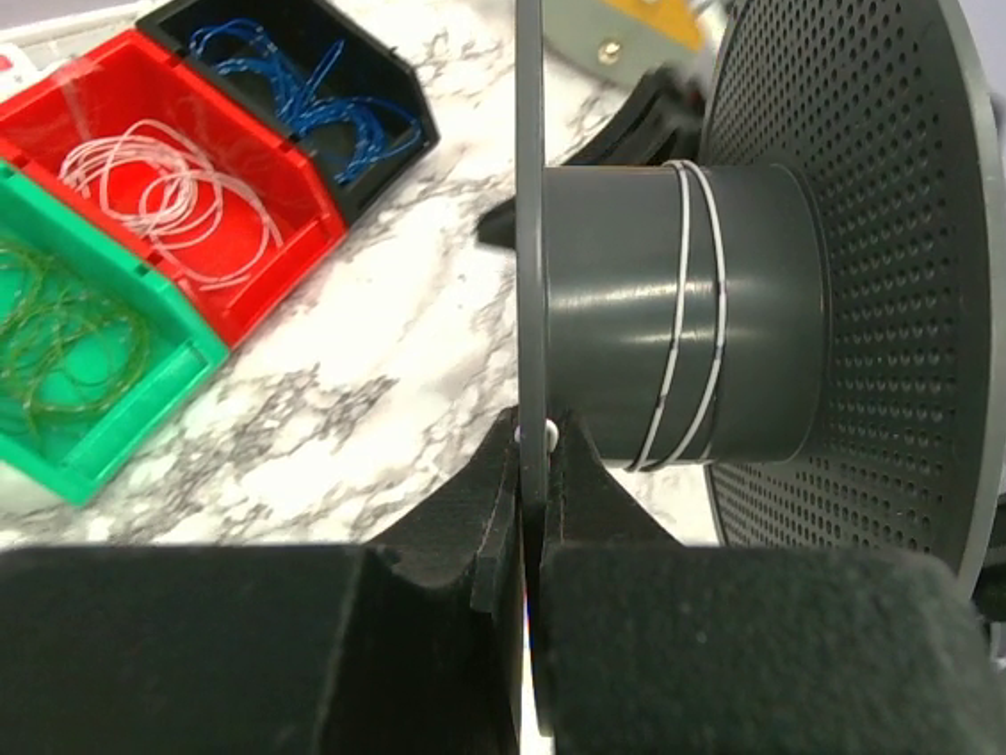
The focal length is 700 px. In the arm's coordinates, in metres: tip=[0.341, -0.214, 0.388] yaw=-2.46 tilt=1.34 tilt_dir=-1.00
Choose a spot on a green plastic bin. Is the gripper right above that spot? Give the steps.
Green plastic bin: pixel (77, 460)
Going straight down, the gripper lands at: (336, 590)
Offset right in the image ≈ -0.152 m
Offset up in the image ≈ 0.057 m
Image right, in the arm's axes = (cos(yaw), sin(yaw)) = (cos(-2.46), sin(-2.46)) = (-0.777, -0.630)
Image up, in the arm's axes = (-sin(yaw), cos(yaw)) = (0.630, -0.777)
Move = offset right × image right + offset up × image up = -0.152 × (-0.777, -0.630) + 0.057 × (0.630, -0.777) = (0.154, 0.051) m
New position = tip + move = (0.341, -0.214) + (0.154, 0.051) = (0.495, -0.163) m
Length of the move = √(0.154² + 0.051²) = 0.162 m
Lined up (within 0.02 m)? 0.162 ≥ 0.02, so no
